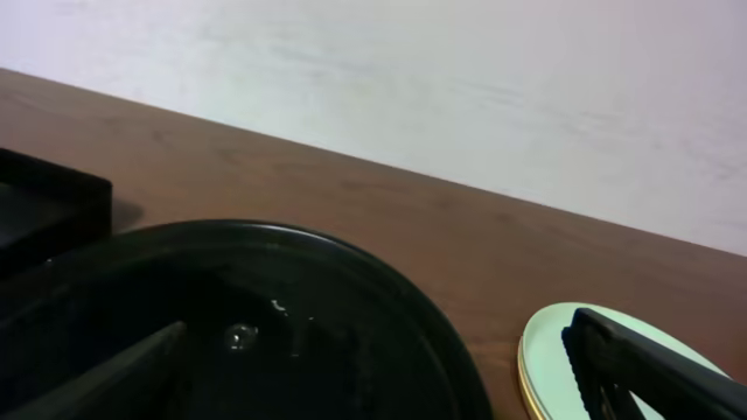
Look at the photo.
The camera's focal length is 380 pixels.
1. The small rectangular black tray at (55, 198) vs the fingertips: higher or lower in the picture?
Higher.
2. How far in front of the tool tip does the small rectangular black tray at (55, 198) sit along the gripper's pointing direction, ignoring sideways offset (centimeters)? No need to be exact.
28 centimeters.
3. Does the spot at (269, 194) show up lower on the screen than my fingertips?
No.
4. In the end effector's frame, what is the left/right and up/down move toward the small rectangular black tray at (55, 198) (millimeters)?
321 millimeters to the left and 78 millimeters down.
